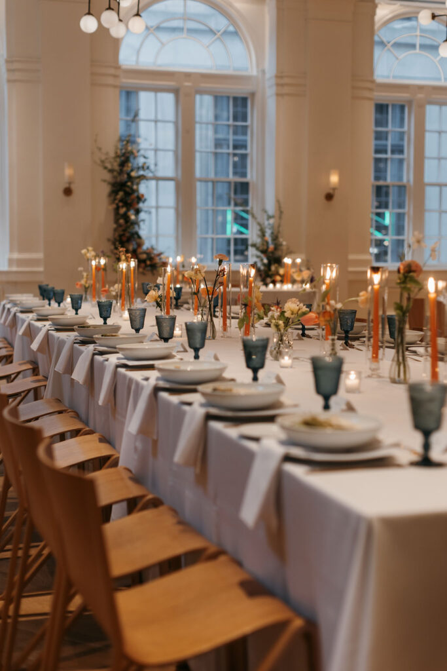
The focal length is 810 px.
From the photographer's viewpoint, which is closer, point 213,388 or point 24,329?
point 213,388

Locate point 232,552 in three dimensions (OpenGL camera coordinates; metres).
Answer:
(0.02, -0.60, -2.24)

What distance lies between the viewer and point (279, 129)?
10.8 meters

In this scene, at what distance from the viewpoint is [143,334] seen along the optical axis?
4.00 meters

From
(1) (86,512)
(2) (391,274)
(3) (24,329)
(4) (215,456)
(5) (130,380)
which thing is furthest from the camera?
(2) (391,274)

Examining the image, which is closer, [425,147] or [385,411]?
[385,411]

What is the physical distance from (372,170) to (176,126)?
2960 millimetres

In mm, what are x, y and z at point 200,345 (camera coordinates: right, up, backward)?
(-92, -41, -3242)

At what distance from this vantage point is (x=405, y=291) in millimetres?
2668

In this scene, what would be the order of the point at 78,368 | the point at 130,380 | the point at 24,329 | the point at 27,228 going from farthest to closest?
the point at 27,228, the point at 24,329, the point at 78,368, the point at 130,380

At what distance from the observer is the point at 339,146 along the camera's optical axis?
1092cm

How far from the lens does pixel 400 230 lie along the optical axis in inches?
478

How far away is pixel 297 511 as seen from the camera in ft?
5.69

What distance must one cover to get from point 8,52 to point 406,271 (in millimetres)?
8615

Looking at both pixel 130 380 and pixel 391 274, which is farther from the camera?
pixel 391 274

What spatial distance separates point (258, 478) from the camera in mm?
1833

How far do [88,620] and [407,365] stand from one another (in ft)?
5.09

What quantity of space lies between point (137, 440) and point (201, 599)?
124cm

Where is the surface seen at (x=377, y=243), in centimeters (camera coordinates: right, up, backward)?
(228, 136, -1197)

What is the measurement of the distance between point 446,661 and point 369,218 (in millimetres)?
10382

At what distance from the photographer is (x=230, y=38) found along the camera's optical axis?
11.2 meters

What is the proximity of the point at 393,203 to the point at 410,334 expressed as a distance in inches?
334

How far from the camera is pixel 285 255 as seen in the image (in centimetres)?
1080
